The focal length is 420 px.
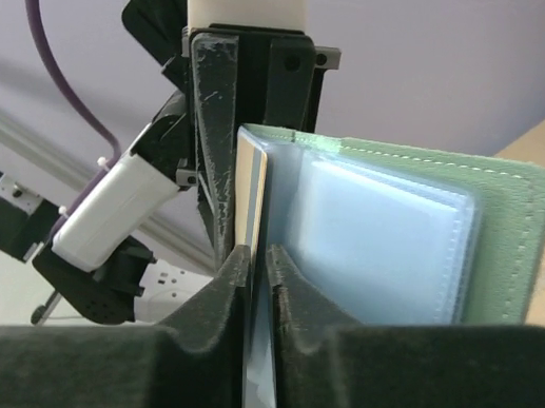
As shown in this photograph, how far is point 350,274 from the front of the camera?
4.59 inches

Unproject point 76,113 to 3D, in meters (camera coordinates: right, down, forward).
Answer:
(-0.327, -0.151, 0.679)

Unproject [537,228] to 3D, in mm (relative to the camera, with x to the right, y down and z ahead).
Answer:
(55, 5, 87)

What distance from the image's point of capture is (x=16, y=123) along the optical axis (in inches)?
27.58

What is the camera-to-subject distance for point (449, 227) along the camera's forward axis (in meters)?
0.094

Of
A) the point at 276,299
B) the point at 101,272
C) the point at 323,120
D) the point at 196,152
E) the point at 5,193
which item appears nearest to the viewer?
the point at 276,299

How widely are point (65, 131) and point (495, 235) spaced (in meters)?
0.745

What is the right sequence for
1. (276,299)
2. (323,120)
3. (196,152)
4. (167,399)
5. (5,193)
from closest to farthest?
(167,399), (276,299), (196,152), (323,120), (5,193)

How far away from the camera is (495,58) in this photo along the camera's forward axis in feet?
1.888

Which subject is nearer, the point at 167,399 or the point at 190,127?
the point at 167,399

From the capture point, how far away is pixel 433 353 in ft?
0.108

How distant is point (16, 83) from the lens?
0.654 m

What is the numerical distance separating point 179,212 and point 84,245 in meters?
0.385

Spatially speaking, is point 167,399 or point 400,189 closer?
point 167,399

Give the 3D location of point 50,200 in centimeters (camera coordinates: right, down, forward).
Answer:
(-58.0, -0.8, 105.6)

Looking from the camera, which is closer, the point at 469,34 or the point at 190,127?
the point at 190,127

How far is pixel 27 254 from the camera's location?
3.717ft

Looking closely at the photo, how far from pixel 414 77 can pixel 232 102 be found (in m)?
0.484

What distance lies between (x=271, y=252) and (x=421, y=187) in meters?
0.050

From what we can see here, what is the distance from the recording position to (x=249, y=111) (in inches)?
8.15

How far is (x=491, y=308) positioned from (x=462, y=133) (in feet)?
2.034

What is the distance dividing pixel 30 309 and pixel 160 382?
3.015m

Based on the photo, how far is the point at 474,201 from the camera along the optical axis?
91 millimetres
